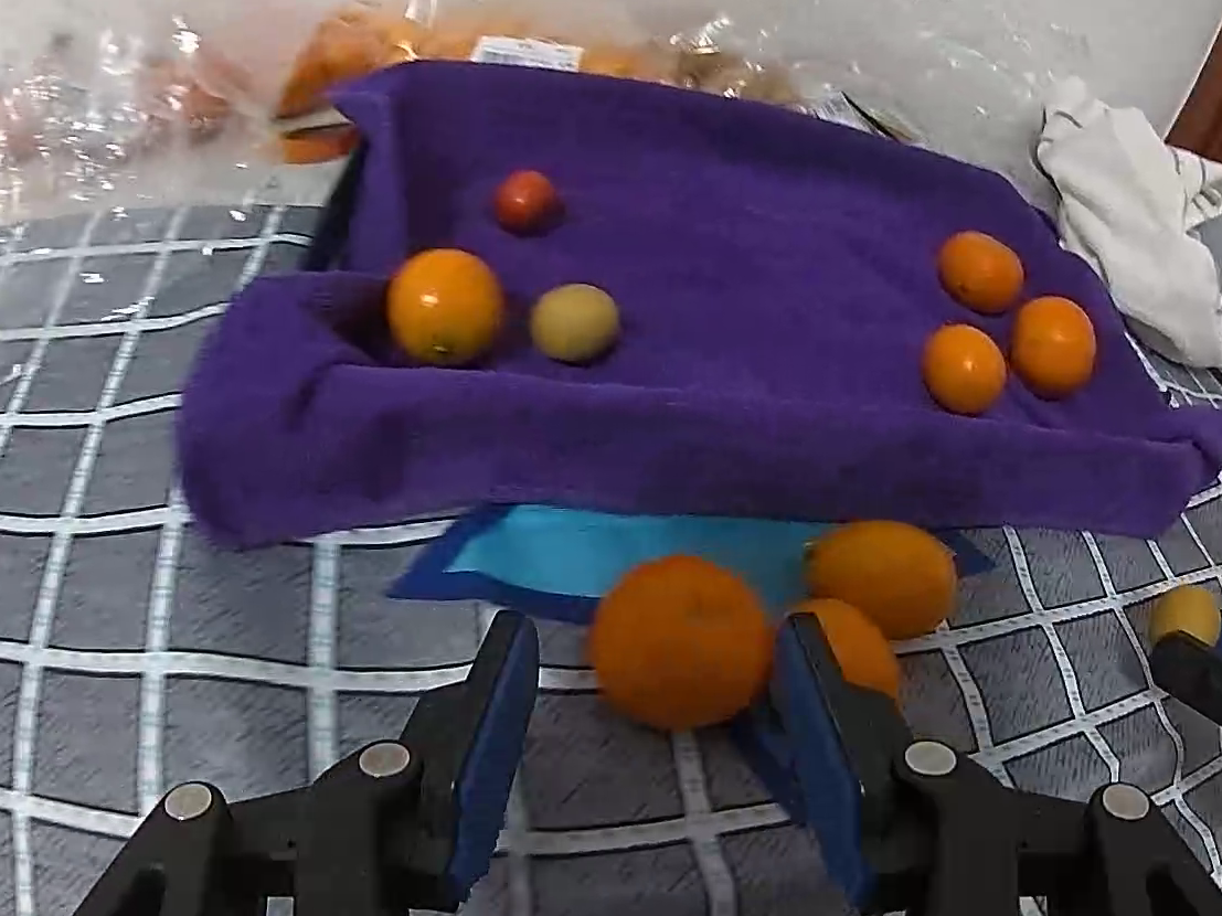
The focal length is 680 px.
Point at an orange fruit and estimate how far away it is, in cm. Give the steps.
Position in the image: (681, 635)
Edge pixels: (594, 670), (766, 615)
Span in the image = √((766 - 594)² + (670 - 615)²) = 181 px
Physical span ≈ 3.9 cm
Distance from the camera = focal length × physical span / span in the image = 680 × 3.9 / 181 = 14.7 cm
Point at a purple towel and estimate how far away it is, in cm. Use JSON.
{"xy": [762, 246], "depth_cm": 27.2}
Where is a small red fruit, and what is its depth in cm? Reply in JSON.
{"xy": [529, 201], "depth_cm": 23.0}
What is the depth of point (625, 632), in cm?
13.7
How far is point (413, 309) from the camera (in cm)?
17.5
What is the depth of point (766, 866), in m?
0.131
